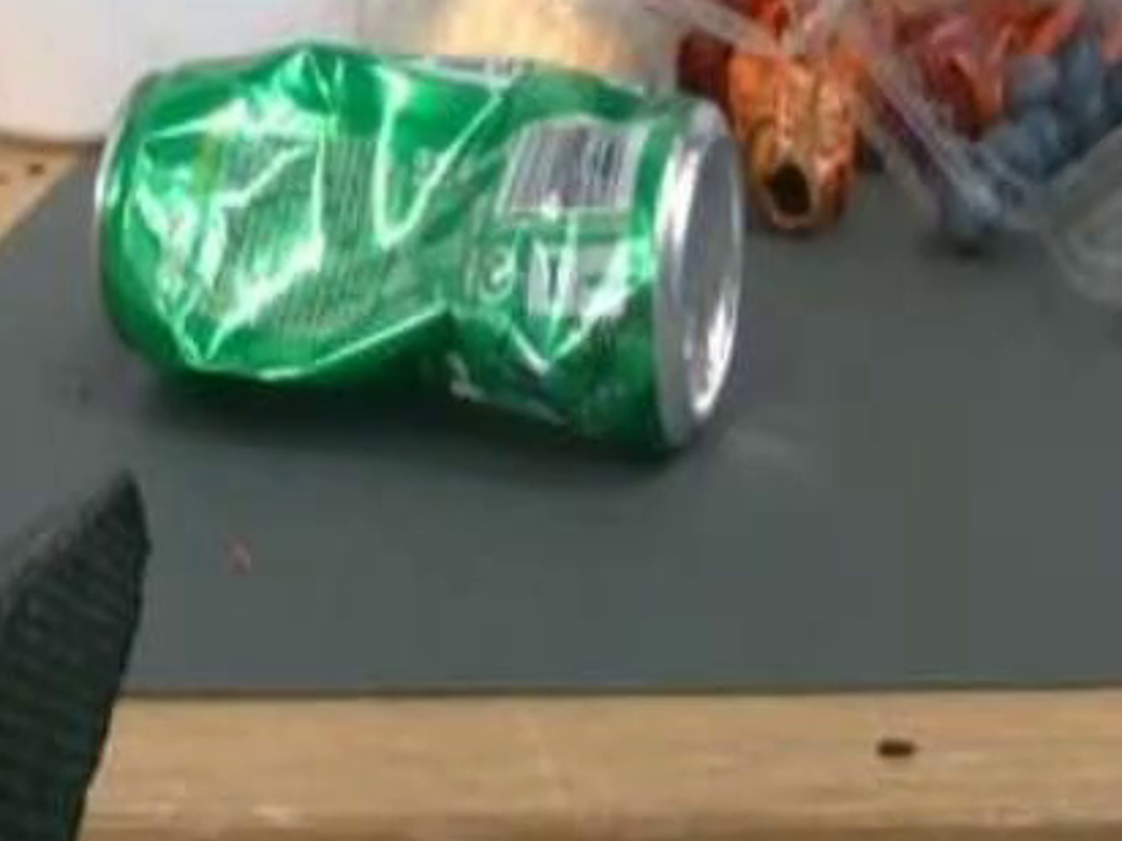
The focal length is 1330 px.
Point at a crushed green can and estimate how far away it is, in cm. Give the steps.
Location: (431, 238)
Opposite edges: (100, 180), (742, 285)
Span in pixels = sqrt((742 - 100)^2 + (285 - 180)^2) = 651 px
Physical span: about 14.5 cm
Distance from the camera = focal length * physical span / span in pixels = 1330 * 14.5 / 651 = 29.6 cm
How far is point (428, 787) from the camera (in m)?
0.209
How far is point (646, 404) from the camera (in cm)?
26.7
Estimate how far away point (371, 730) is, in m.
0.221
